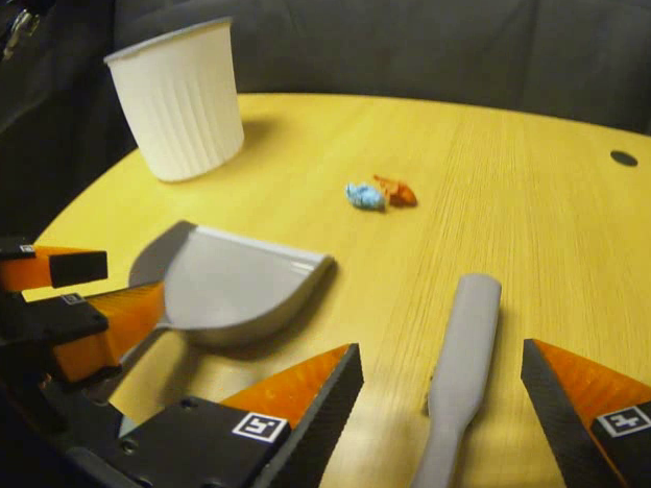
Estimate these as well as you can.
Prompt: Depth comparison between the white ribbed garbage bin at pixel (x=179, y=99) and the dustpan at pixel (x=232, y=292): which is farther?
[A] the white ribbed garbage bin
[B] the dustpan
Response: A

